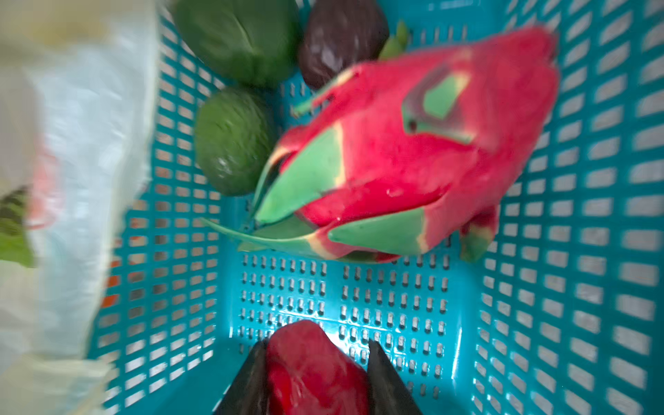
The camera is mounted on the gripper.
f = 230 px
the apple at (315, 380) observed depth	0.068 metres
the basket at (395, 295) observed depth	0.176 metres
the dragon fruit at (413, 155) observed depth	0.081 metres
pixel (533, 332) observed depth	0.115 metres
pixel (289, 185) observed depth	0.102 metres
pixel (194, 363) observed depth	0.187 metres
